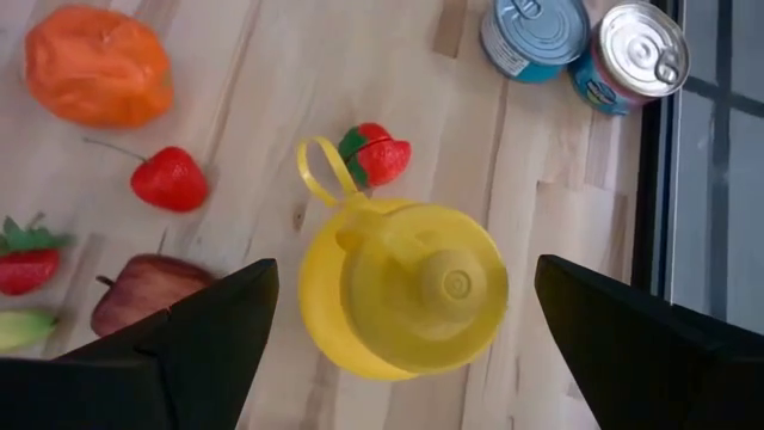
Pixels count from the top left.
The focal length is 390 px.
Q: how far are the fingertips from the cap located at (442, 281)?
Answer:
2.0 cm
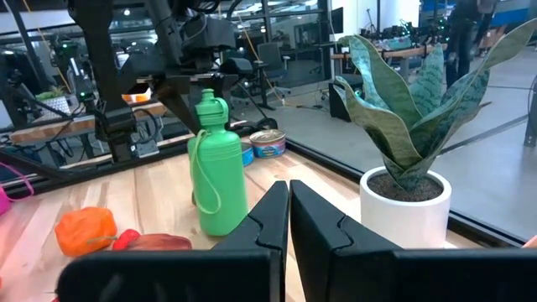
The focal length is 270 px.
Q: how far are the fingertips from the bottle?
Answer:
25.0 cm
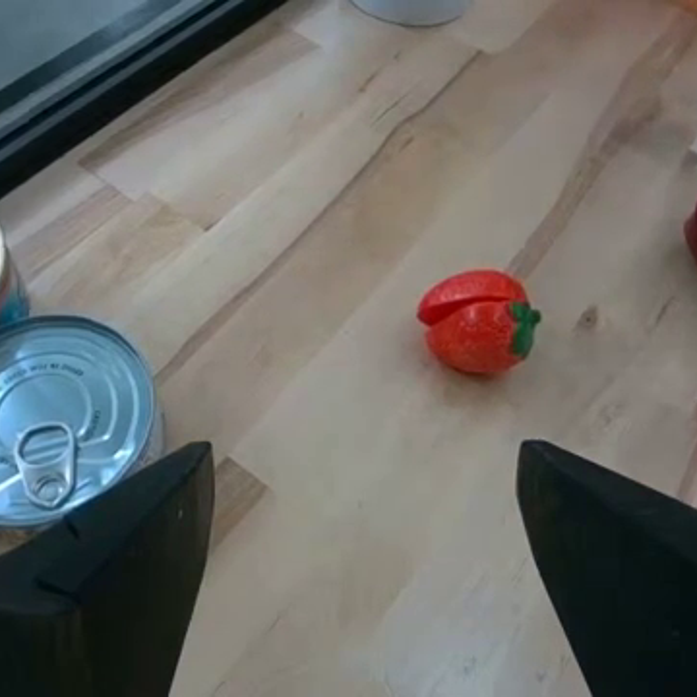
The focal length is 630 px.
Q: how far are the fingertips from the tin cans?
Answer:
16.5 cm
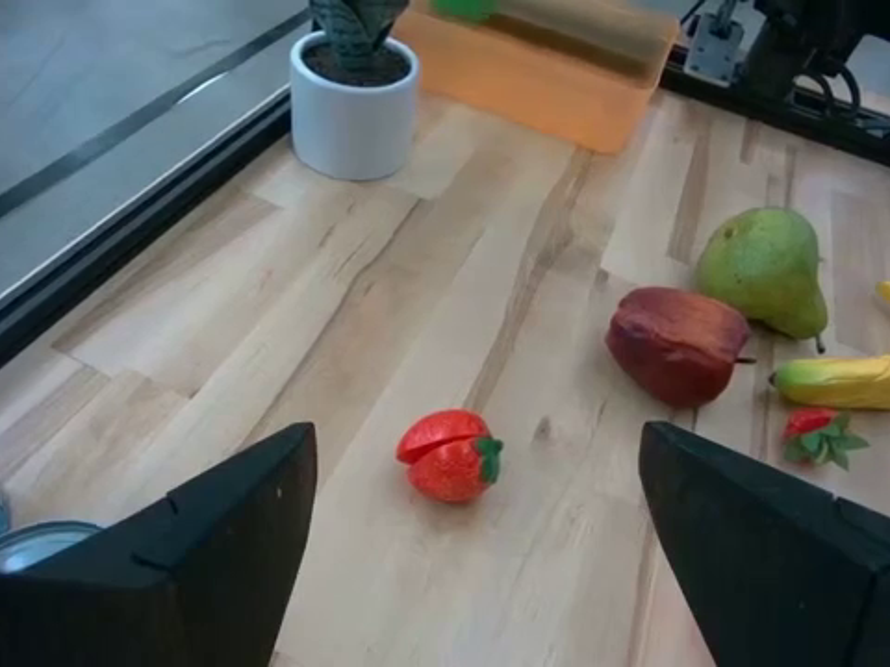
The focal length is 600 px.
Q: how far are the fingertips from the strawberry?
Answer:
17.9 cm
